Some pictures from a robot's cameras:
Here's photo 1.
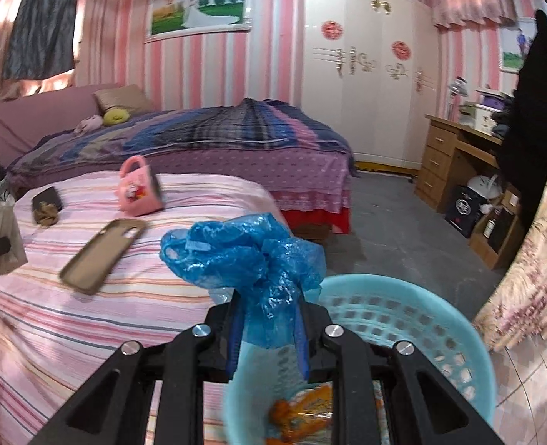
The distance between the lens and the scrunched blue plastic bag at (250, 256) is 10.3 cm.
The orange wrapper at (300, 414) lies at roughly 26.7 cm from the camera.
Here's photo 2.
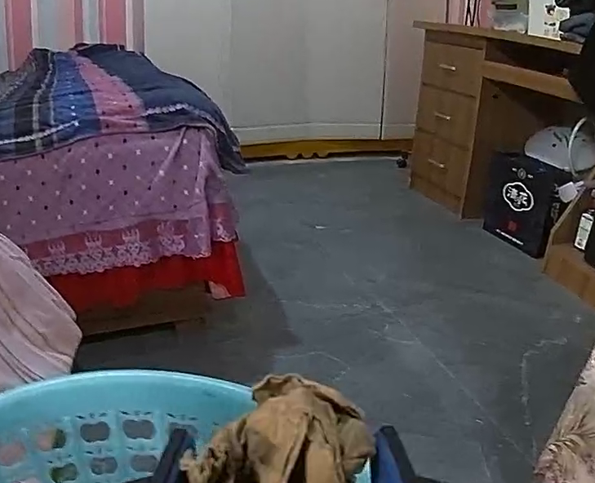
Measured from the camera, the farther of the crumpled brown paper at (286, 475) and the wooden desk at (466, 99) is the wooden desk.
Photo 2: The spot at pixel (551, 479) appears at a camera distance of 65.5 cm.
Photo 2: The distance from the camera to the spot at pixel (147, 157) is 87.8 cm.
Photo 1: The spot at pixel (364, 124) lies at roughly 212.0 cm from the camera.
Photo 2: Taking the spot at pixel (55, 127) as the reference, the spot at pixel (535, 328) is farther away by 36.2 cm.
